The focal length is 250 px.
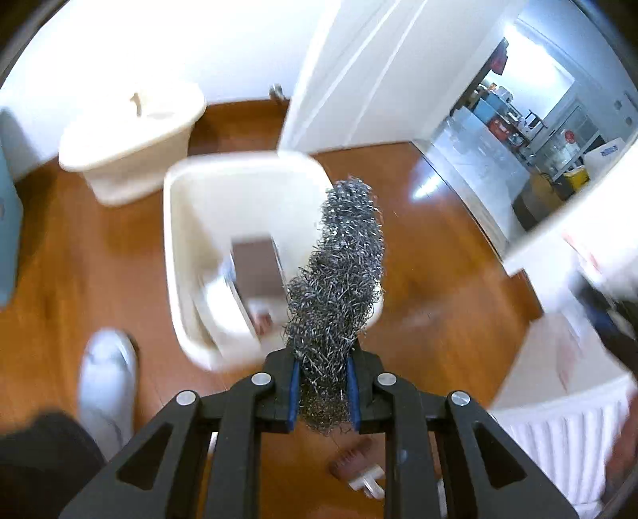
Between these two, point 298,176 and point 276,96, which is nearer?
point 298,176

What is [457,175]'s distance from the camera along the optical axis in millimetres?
1103

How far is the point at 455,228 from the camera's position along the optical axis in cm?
84.6

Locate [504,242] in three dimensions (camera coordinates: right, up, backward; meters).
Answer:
(0.954, 0.144, -0.991)

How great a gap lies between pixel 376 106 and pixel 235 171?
2.036 feet

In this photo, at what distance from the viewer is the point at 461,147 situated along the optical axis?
1.408 meters

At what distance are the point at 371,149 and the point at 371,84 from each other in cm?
35.5

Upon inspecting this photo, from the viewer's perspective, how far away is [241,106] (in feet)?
2.148

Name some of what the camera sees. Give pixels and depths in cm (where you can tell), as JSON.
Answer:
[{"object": "wool", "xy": [339, 288]}, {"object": "lidded pale tub", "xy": [124, 144], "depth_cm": 32.5}, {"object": "bin", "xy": [180, 256]}, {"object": "slipper", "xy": [106, 375]}]

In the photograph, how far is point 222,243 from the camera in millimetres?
392

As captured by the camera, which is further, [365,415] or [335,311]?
[335,311]

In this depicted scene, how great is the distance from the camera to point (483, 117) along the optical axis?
2.845m

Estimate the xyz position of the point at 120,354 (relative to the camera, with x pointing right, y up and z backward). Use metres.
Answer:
(-0.350, -0.149, -0.314)

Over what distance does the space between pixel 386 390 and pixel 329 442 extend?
444 mm

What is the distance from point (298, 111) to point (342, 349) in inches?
23.69

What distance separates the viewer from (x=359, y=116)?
0.662 meters

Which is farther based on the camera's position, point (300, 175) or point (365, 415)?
point (300, 175)

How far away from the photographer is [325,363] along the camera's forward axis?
9.2 cm
